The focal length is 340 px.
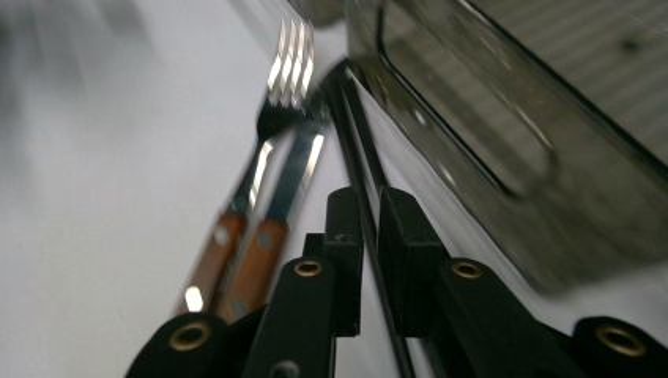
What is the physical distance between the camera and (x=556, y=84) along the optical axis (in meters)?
0.078

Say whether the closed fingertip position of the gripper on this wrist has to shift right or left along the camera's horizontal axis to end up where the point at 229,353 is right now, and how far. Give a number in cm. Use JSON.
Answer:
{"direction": "left", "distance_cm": 2.6}

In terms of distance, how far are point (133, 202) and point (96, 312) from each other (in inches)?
1.95

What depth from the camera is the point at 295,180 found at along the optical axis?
152 millimetres

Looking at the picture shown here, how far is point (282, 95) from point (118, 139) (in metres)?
0.090

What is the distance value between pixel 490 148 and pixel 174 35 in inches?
7.73

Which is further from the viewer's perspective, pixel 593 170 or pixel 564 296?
pixel 564 296

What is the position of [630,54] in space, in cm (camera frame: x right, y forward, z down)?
(15.3, 17.5, -6.9)

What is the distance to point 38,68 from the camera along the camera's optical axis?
8.25 inches

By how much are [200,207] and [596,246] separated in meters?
0.147

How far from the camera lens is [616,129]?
0.233 feet

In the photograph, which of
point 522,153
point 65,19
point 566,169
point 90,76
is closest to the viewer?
point 566,169

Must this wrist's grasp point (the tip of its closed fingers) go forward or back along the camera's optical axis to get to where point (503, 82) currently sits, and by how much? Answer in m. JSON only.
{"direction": "back", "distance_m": 0.021}

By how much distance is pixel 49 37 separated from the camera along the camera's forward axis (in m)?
0.222

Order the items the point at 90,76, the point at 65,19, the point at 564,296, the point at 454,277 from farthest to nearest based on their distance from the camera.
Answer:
the point at 65,19
the point at 90,76
the point at 564,296
the point at 454,277

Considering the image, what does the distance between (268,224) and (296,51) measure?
0.109 metres

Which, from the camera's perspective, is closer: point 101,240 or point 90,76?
point 101,240

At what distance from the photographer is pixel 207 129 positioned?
0.177 m

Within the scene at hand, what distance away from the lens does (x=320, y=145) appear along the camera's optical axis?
0.162m

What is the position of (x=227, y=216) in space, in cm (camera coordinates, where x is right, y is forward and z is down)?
(-4.4, 14.3, 1.1)

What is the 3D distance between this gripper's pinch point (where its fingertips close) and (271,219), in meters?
0.046

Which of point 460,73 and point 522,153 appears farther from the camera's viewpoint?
point 460,73

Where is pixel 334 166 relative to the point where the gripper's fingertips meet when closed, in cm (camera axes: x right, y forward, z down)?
(-0.8, 4.8, -1.7)

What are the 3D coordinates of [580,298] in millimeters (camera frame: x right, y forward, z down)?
(92, 126, 41)

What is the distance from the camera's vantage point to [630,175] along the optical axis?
2.85 inches

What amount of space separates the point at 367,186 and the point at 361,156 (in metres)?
0.017

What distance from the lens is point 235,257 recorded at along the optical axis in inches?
5.38
